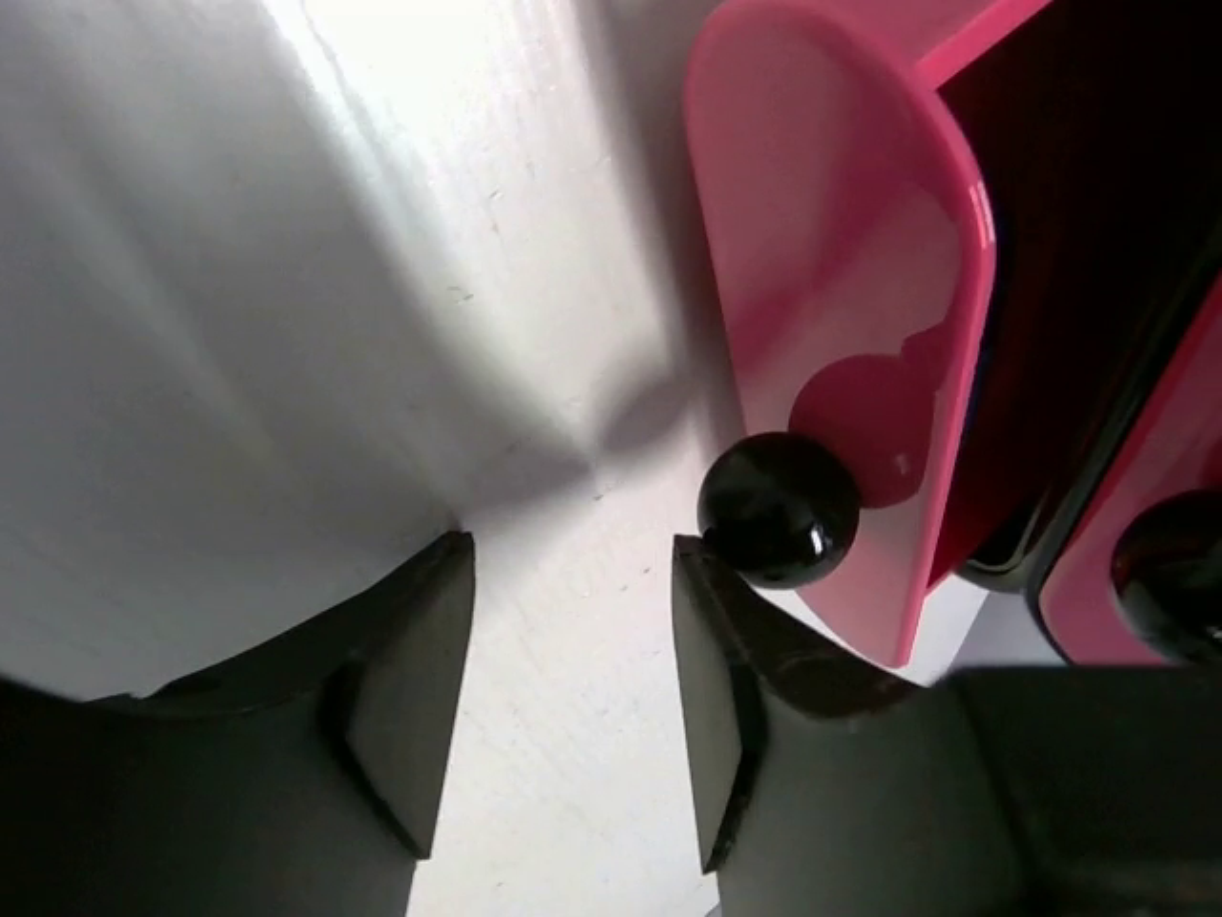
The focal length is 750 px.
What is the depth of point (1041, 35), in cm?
11.4
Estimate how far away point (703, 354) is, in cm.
16.1
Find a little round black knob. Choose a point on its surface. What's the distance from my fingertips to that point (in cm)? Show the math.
Where the fingertips would meet: at (569, 550), depth ≈ 14.9 cm
Little round black knob: at (778, 497), depth ≈ 12.5 cm
Forward = object depth - fingertip depth = 12.5 - 14.9 = -2.4 cm
Right of the fingertips ≈ 3.6 cm
Down from the fingertips ≈ -1.1 cm
Distance = √(forward² + right² + down²) = √((-2.4)² + 3.6² + (-1.1)²) = 4.5 cm
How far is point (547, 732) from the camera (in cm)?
23.2
